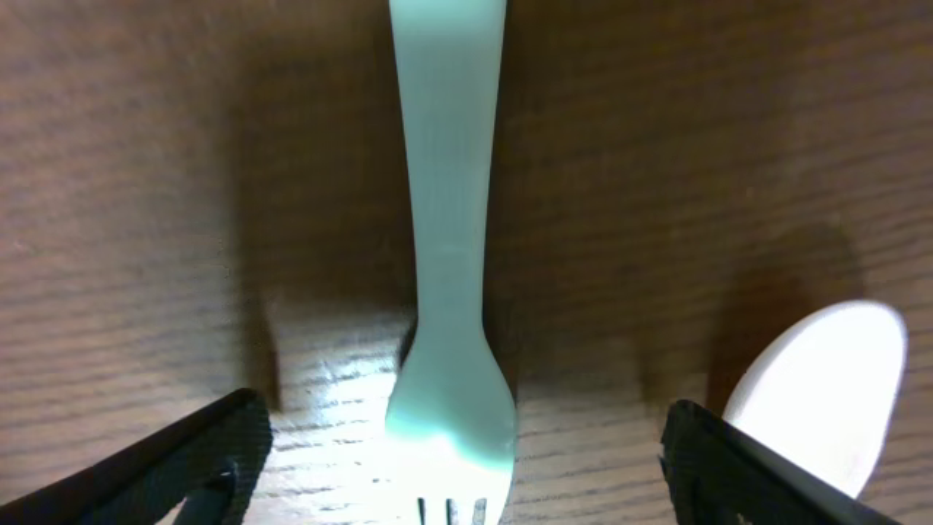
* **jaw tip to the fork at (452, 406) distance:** 0.3 inches.
